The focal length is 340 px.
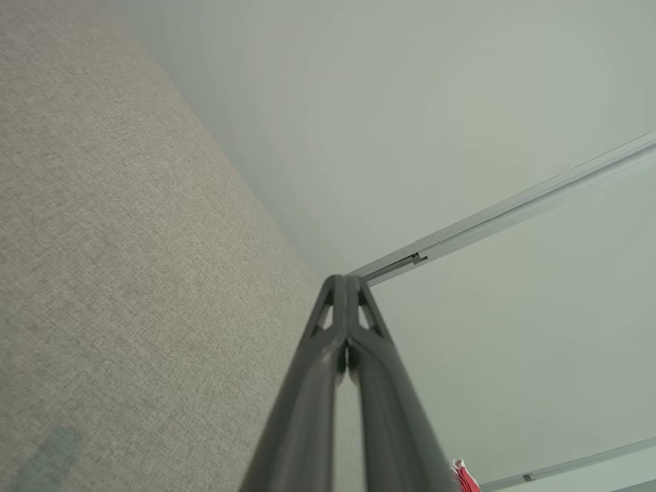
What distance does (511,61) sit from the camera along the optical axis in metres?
0.58

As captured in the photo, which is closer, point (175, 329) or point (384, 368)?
point (384, 368)

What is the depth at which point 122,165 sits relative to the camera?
247mm

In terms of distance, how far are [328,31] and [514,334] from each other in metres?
0.84

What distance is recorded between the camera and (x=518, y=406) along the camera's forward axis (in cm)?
97.6

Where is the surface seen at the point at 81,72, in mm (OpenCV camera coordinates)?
(-184, -130, 261)

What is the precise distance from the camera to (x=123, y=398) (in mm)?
169

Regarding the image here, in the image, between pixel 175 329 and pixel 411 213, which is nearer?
pixel 175 329

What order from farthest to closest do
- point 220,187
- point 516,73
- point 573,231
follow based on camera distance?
point 573,231 → point 516,73 → point 220,187

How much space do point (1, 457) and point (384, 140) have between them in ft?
2.13

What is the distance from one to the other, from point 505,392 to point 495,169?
2.279ft

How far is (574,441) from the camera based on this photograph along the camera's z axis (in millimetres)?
1031

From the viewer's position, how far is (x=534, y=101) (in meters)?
0.61

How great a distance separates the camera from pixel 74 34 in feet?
0.91

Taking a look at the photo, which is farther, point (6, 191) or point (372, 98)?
point (372, 98)

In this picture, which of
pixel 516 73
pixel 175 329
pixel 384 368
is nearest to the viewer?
pixel 384 368

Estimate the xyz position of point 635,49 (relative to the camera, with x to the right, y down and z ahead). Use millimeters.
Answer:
(541, -350, 544)

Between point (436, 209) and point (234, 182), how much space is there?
473 mm

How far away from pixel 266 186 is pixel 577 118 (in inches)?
24.66

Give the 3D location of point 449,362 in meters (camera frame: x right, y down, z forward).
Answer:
(0.346, 0.334, 0.921)

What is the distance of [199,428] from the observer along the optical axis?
0.20 metres

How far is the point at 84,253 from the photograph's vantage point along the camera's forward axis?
0.19 m

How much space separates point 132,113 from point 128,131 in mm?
29
